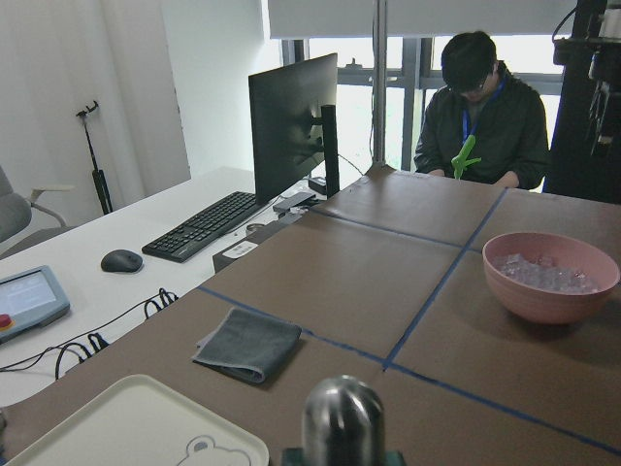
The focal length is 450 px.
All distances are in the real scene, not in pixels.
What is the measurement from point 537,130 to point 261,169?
1290mm

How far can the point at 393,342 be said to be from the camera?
0.712 m

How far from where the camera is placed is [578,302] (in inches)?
25.42

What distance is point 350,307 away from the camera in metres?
0.797

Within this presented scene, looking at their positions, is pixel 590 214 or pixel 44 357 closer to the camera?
pixel 44 357

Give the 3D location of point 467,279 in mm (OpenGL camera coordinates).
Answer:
(296, -82, -856)

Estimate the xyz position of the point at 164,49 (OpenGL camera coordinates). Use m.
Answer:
(-0.709, 0.903, -2.182)

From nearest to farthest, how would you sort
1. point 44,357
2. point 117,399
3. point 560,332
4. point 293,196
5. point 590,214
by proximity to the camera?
point 117,399, point 560,332, point 44,357, point 590,214, point 293,196

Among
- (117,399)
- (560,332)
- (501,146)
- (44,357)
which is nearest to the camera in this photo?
(117,399)

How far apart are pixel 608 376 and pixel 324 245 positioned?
568 mm

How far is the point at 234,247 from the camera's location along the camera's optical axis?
1.083 meters

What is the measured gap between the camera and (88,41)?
7.451 feet

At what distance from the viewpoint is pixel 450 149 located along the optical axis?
197.5 cm

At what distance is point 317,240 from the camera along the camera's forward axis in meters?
1.025

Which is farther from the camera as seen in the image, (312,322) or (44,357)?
(44,357)

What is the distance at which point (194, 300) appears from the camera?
0.836m

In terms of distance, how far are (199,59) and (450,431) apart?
2272 millimetres

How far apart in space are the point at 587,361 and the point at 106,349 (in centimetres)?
73.6

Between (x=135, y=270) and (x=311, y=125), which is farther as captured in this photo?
(x=311, y=125)

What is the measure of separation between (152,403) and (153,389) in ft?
0.082

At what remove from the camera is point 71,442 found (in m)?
0.569

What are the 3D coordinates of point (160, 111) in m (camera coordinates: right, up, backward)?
(-0.789, 0.653, -2.369)

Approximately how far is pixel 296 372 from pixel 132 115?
222.7cm
